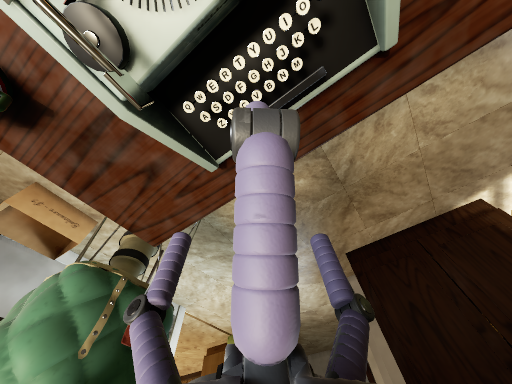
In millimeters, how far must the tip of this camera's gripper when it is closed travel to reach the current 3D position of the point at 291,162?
88

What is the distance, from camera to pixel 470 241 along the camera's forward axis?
125.6 cm

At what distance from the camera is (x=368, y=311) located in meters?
0.10

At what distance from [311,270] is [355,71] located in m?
1.85

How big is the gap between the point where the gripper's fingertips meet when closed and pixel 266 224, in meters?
0.09

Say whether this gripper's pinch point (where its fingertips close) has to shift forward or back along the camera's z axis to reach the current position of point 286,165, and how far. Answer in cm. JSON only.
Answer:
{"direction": "back", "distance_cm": 8.8}

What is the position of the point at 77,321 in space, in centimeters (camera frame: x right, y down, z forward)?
(-38.0, 27.5, 42.4)

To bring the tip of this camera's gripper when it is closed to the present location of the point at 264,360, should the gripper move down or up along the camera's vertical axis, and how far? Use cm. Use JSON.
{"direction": "down", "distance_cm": 1.9}

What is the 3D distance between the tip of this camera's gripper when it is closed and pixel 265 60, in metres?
0.18

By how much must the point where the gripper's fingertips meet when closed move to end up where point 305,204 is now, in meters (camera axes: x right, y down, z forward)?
(0.349, 0.078, 1.267)

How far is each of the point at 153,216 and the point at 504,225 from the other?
1.91 meters

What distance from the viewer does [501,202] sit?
142.9cm

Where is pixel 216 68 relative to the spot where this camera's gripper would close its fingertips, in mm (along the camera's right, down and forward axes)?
(-49, -169, 126)

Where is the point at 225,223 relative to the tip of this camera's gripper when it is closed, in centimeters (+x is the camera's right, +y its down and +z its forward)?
(-22.5, 22.5, 135.4)

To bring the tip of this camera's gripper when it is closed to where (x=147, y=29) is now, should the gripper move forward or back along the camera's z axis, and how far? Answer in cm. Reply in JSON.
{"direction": "forward", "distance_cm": 4.4}

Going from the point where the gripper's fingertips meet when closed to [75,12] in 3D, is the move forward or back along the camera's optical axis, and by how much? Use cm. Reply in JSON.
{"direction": "forward", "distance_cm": 2.8}

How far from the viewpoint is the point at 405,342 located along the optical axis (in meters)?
1.13

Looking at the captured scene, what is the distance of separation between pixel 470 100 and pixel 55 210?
245.7cm

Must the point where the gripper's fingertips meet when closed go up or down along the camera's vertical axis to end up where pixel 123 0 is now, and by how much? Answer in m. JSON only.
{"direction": "up", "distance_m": 0.166}

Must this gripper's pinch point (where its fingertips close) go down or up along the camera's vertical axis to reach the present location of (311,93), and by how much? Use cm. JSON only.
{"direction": "up", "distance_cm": 14.7}
